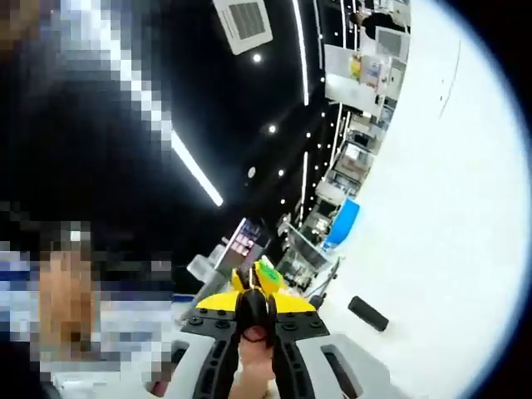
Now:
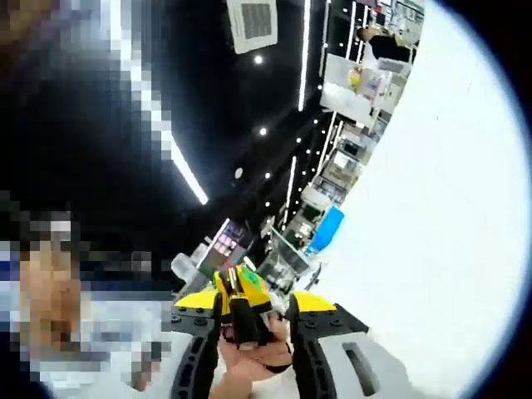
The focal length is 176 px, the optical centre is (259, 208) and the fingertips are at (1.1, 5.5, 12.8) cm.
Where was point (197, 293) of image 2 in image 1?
[218, 294]
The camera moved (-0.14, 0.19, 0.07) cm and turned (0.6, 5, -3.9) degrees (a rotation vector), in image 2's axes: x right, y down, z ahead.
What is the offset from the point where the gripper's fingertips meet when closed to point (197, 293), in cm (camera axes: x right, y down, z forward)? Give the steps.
In image 1: (218, 294)
Lens distortion: too large to triangulate
Estimated depth ≈ 9.9 cm
Right of the camera ≈ -4.0 cm
Down from the camera ≈ 5.4 cm
From the fingertips = (right, down, depth) − fingertips = (-4.0, 5.4, 9.9) − (1.1, 5.5, 12.8) = (-5.1, -0.1, -2.9) cm
Between the fingers? no
